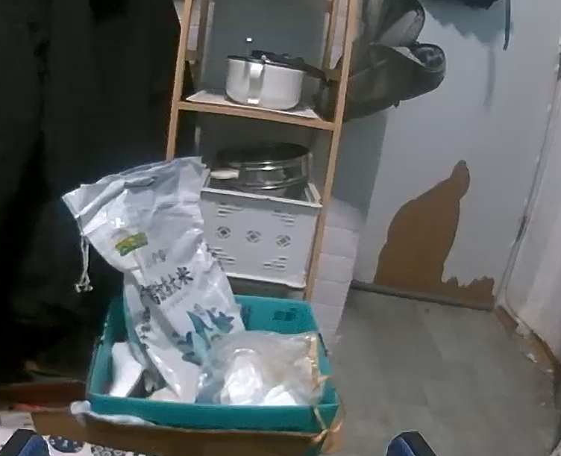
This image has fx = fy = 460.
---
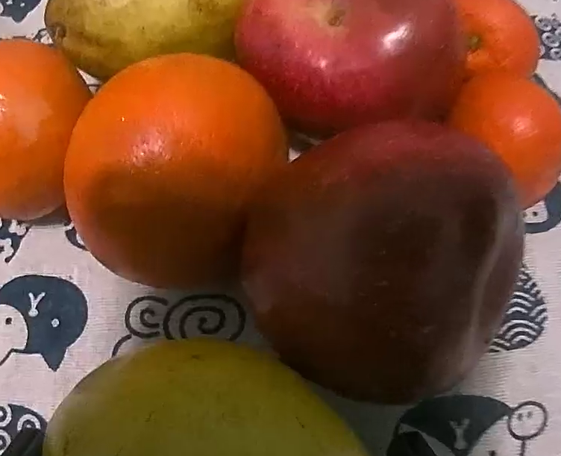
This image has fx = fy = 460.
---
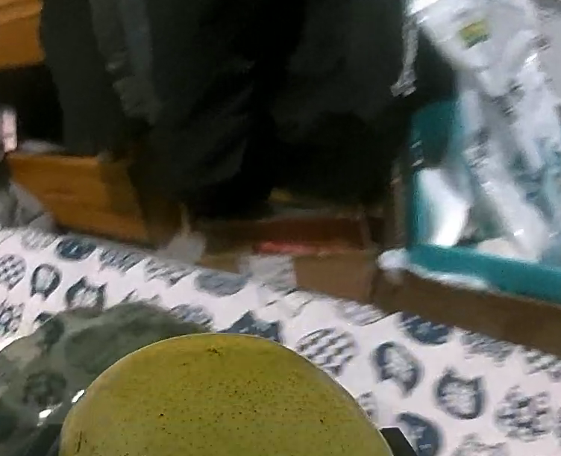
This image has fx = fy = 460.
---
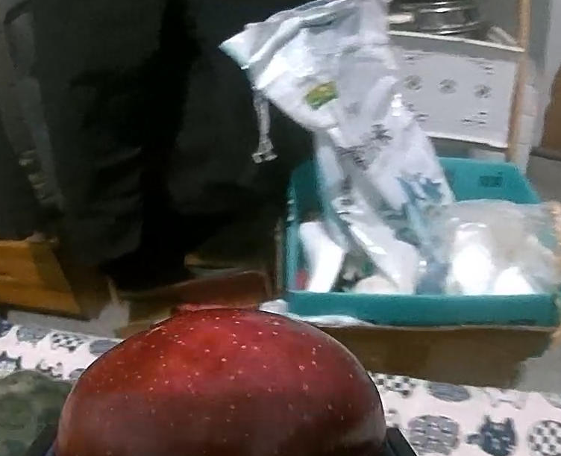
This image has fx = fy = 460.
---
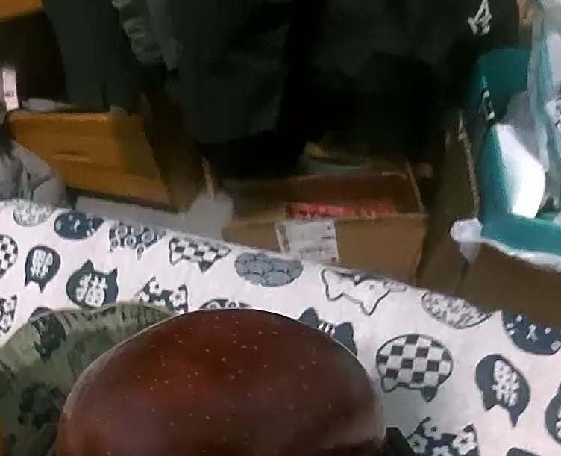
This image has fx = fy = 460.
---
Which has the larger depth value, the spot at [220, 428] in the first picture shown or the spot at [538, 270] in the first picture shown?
The spot at [538, 270] in the first picture shown.
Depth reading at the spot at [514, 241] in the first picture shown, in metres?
1.77 meters.
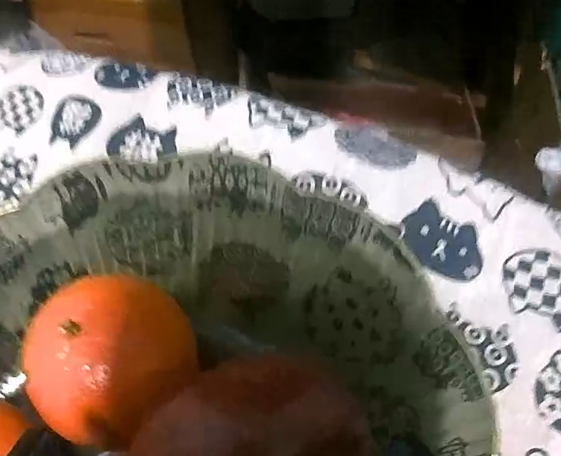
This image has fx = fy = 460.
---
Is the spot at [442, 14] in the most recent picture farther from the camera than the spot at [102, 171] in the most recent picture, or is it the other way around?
The spot at [442, 14] in the most recent picture.
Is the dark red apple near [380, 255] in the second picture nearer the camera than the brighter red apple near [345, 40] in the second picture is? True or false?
True.
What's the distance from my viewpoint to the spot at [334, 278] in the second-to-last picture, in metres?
0.26 meters.
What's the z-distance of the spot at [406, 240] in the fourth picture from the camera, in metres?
0.54 meters.
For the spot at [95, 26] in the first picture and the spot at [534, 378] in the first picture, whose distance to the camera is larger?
The spot at [534, 378] in the first picture.
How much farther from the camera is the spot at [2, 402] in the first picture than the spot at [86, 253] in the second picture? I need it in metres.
0.63 meters.
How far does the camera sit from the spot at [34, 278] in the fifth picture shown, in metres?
0.29 meters.
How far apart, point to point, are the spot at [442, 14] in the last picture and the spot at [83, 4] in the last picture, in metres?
0.53 meters.
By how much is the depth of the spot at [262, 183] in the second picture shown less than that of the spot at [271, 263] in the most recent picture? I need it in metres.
0.09 meters.
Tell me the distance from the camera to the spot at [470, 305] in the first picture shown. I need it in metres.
1.86 meters.
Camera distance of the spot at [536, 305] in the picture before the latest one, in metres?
0.38 meters.
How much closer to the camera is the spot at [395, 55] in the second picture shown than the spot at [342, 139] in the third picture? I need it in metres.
0.46 meters.
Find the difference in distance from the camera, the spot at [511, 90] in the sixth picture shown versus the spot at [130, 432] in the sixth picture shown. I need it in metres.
0.35 meters.
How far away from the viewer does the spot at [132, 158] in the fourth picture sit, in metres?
0.56 meters.
